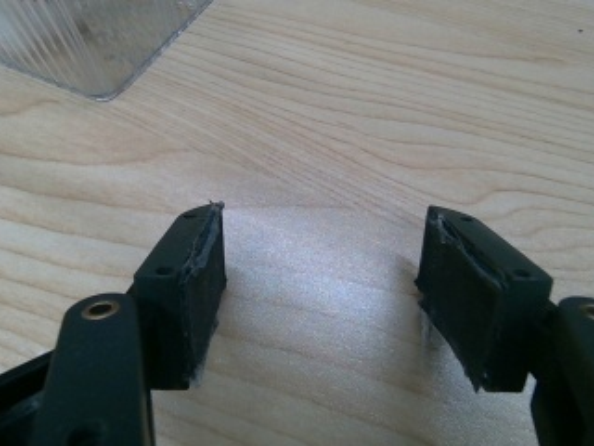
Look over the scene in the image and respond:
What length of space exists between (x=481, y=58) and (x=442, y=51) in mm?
15

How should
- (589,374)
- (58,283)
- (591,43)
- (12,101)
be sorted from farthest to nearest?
(591,43)
(12,101)
(58,283)
(589,374)

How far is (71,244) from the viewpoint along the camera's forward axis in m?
0.112

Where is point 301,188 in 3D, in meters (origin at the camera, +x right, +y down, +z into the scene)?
(0.001, -0.010, 0.123)

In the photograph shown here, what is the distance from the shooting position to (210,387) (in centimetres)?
9.5

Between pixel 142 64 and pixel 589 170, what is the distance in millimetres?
155

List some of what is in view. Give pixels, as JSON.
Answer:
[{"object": "clear holder", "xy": [73, 43]}]

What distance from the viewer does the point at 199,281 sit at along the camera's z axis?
2.86 inches

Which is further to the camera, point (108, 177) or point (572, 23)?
point (572, 23)

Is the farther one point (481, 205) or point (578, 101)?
point (578, 101)

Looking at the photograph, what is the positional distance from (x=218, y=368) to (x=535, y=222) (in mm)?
99

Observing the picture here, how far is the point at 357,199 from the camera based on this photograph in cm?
12.2

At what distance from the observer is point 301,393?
9.5 centimetres

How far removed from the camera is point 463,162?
12.9cm

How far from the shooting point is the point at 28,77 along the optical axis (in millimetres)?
145

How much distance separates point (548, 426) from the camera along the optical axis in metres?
0.064

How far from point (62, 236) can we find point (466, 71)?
0.148 meters

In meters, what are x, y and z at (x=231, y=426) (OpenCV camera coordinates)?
(-0.015, 0.046, 0.091)
